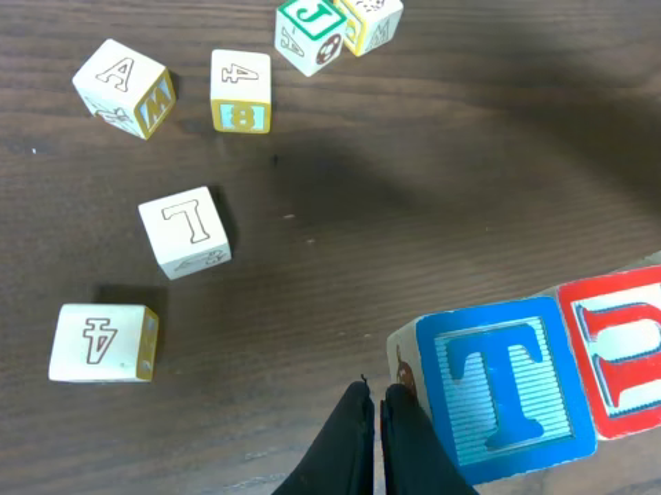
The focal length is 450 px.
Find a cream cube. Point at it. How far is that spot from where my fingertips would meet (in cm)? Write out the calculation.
Where the fingertips would meet: pixel (376, 406), depth ~ 9.5 cm
Cream cube: pixel (121, 81), depth ~ 20.7 cm
Ahead = object depth - fingertip depth = 20.7 - 9.5 = 11.2 cm
Right of the fingertips ~ -12.0 cm
Down from the fingertips ~ -11.2 cm
Straight-line distance = sqrt(ahead**2 + right**2 + down**2) = sqrt(11.2**2 + (-12.0)**2 + (-11.2)**2) = 19.9 cm
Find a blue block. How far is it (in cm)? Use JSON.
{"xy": [512, 425], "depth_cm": 7.9}
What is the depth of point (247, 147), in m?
0.245
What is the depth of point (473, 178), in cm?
27.8
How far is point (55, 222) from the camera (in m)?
0.209
